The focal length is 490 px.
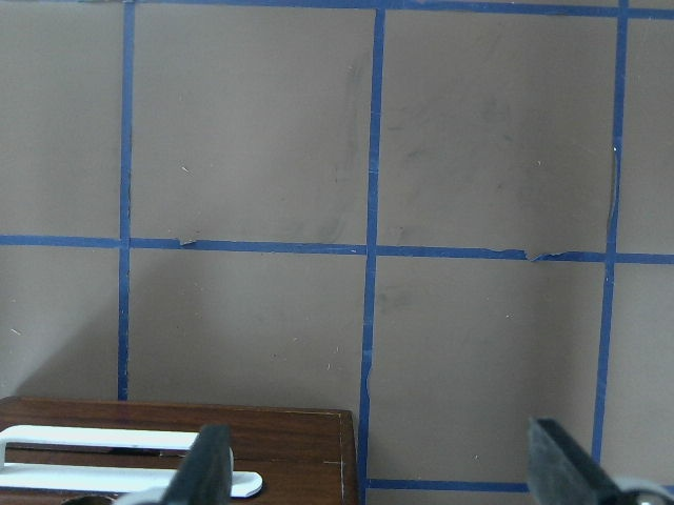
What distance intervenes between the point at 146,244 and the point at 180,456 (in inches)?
8.13

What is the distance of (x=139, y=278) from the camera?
480mm

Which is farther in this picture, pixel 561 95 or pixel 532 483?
pixel 561 95

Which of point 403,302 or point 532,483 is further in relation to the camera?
point 403,302

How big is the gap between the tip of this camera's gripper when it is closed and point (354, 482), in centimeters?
23.7

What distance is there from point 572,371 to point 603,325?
0.06 m

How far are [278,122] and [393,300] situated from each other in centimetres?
20.5

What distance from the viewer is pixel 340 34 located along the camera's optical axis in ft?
1.52

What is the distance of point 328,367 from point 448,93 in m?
0.29

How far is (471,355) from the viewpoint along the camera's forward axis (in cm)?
48.5

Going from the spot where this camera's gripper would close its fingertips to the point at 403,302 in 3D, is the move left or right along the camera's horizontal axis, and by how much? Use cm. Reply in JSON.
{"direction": "right", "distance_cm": 5.2}

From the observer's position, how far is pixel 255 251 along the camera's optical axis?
18.82 inches

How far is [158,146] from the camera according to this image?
47.1cm

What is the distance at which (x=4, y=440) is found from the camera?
1.064ft

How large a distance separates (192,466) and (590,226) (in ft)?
1.51

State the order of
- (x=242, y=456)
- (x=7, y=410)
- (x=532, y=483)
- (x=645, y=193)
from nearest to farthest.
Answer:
(x=532, y=483), (x=242, y=456), (x=7, y=410), (x=645, y=193)

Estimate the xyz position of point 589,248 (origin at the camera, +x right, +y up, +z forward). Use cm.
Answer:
(24.5, 0.5, 47.8)

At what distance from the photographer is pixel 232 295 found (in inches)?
18.92

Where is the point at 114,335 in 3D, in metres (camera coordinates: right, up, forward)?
(-0.222, -0.080, 0.483)

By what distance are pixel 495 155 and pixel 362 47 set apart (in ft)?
0.54

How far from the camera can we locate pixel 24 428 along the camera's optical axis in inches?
13.83

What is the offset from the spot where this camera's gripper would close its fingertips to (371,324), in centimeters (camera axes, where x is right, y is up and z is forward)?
(2.0, -1.1, 32.2)

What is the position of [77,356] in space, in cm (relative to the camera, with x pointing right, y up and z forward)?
(-25.9, -10.1, 48.5)

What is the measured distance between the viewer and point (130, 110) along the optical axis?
0.47 m

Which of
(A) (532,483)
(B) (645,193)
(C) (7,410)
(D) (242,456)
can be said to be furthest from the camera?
(B) (645,193)

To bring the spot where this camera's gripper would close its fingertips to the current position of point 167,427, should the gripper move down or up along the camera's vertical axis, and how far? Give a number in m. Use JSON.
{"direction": "down", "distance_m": 0.094}

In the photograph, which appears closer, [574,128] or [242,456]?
[242,456]
